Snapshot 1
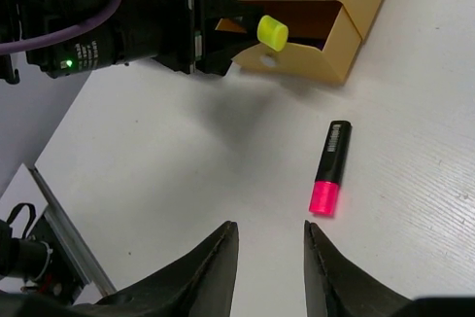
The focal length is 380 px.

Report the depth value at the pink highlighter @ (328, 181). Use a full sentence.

Along the camera's viewing axis, the pink highlighter @ (328, 181) is 395 mm out.

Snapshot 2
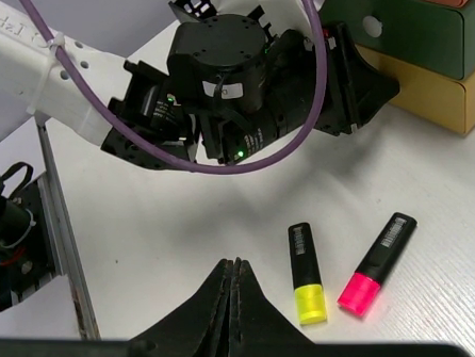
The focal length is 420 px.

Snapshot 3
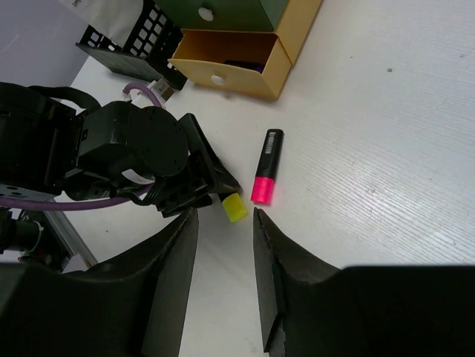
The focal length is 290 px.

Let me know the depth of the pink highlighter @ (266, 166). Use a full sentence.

In camera coordinates, the pink highlighter @ (266, 166) has a depth of 390 mm.

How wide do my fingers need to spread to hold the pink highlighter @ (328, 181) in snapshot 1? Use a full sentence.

Width-wise, the pink highlighter @ (328, 181) in snapshot 1 comes in at 28 mm.

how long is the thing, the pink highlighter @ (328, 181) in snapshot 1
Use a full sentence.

The overall length of the pink highlighter @ (328, 181) in snapshot 1 works out to 106 mm.

